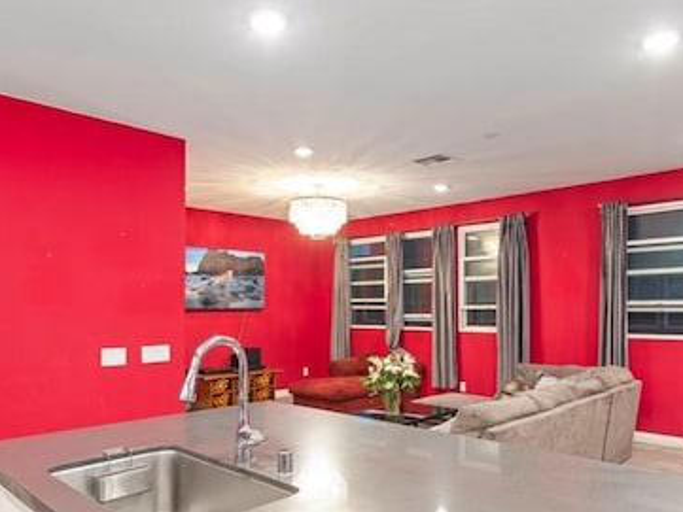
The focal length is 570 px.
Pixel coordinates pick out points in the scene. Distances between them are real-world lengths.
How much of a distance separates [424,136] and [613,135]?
1429 mm

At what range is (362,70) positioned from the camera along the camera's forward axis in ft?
10.8

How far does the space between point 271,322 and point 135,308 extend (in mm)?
4208

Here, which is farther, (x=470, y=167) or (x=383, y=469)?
(x=470, y=167)

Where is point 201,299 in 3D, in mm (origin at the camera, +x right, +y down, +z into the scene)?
(-1828, 592, 7569)

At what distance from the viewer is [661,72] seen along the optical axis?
10.8 feet

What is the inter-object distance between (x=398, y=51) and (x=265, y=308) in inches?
223

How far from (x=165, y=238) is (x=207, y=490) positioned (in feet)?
9.62

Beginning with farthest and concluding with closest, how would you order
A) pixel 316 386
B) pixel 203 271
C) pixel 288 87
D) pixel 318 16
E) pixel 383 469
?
1. pixel 203 271
2. pixel 316 386
3. pixel 288 87
4. pixel 318 16
5. pixel 383 469

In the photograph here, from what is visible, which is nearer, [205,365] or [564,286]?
[564,286]

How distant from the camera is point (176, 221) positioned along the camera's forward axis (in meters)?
4.43

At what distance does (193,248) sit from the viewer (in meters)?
7.55

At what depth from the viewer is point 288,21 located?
277 cm

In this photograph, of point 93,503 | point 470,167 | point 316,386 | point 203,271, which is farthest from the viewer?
point 203,271

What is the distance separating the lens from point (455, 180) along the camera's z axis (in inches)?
234

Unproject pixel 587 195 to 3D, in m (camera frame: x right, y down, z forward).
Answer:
(2.59, -0.62, 6.05)

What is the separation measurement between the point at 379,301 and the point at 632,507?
702 cm

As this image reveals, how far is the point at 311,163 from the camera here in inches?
207

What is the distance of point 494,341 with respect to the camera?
6.75m

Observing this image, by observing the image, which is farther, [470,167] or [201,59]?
[470,167]

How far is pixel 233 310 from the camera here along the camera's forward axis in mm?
7877

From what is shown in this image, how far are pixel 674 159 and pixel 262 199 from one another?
4255mm

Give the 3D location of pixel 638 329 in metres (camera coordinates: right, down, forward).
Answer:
(2.98, 0.75, 5.61)
